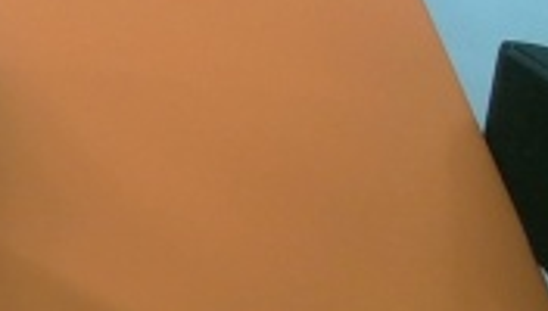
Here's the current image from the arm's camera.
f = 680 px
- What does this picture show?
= A plain, smooth orange surface fills most of the view, with part of a dark object and a pale blue area along the right side.
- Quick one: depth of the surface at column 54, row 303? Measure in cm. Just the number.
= 7.3
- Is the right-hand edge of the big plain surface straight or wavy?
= Mostly straight, running diagonally
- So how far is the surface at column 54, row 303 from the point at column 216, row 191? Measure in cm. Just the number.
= 2.3
